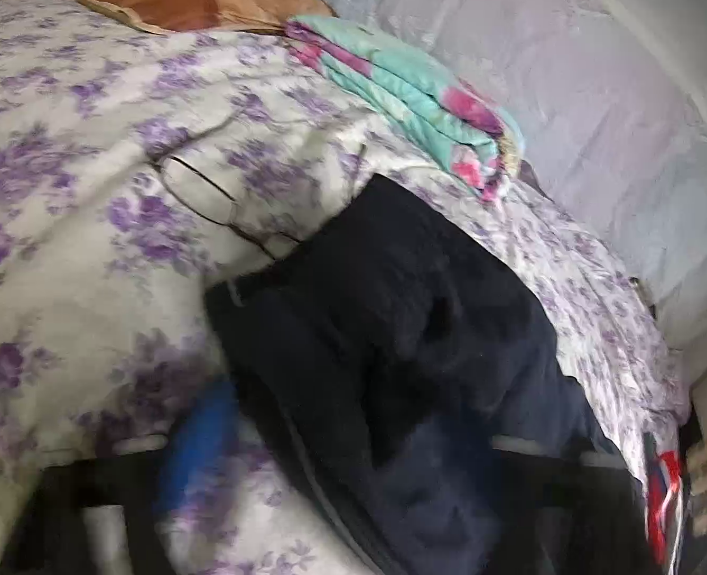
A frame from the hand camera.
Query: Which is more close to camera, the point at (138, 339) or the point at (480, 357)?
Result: The point at (138, 339).
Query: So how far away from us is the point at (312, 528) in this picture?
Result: About 3.4 inches.
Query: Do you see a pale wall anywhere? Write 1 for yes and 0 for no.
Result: 1
